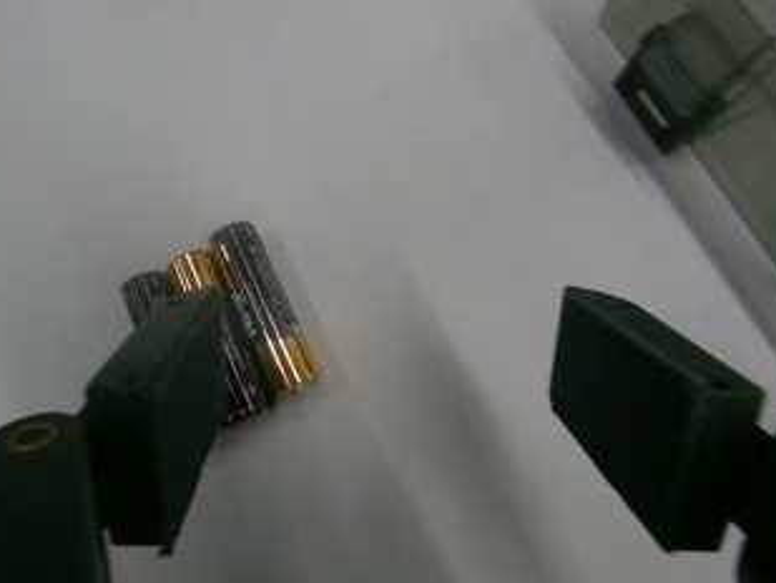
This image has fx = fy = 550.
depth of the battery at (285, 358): 14 centimeters
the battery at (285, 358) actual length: 5 centimeters
